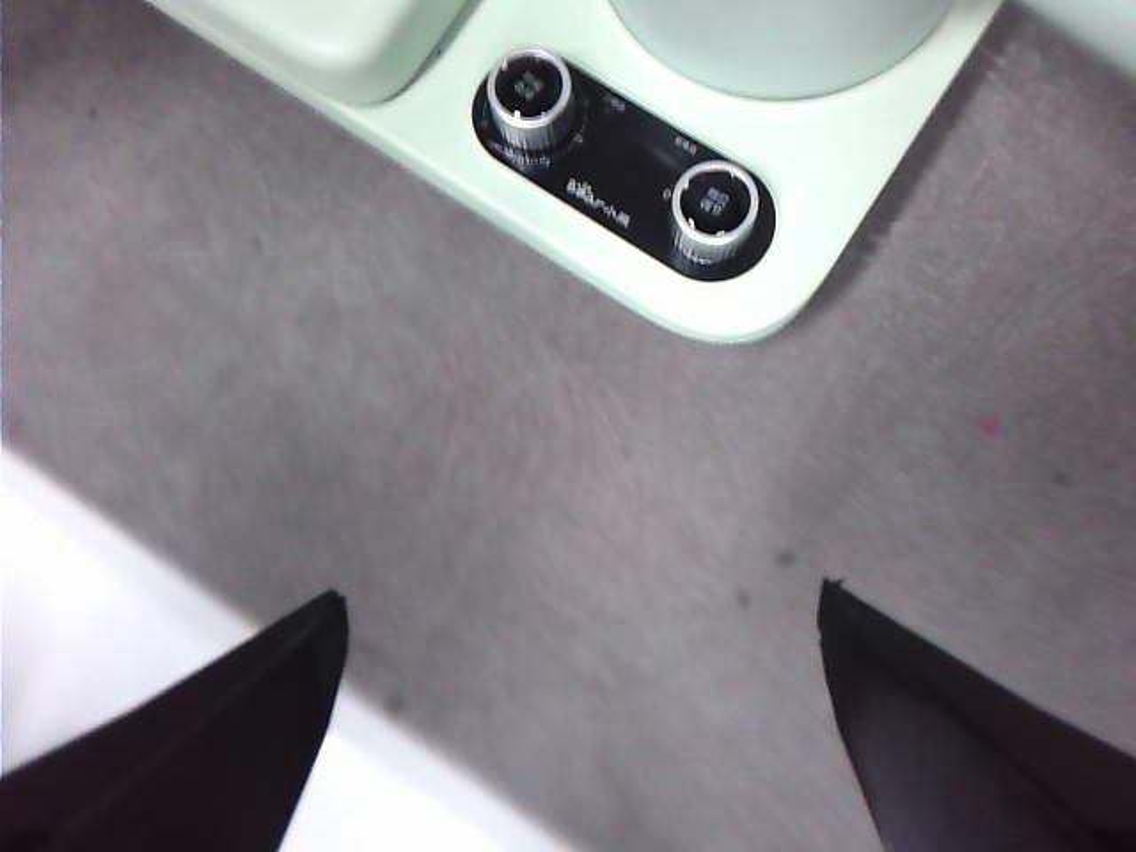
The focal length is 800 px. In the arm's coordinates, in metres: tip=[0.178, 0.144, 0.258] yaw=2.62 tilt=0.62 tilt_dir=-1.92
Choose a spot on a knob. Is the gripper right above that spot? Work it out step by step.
Knob: at (529, 80)
Spot straight below the gripper: (645, 617)
Gap right in the picture: about -0.040 m
Gap up in the picture: about 0.202 m
Picture right, in the arm's axes = (cos(yaw), sin(yaw)) = (cos(2.62), sin(2.62)) = (-0.867, 0.498)
Picture up, in the arm's axes = (-sin(yaw), cos(yaw)) = (-0.498, -0.867)
Move = gap right * picture right + gap up * picture up = -0.040 * (-0.867, 0.498) + 0.202 * (-0.498, -0.867) = (-0.066, -0.195) m
New position = tip + move = (0.178, 0.144) + (-0.066, -0.195) = (0.112, -0.051) m
Length of the move = sqrt((-0.066)^2 + (-0.195)^2) = 0.206 m
Lined up (within 0.02 m)? 0.206 >= 0.02, so no
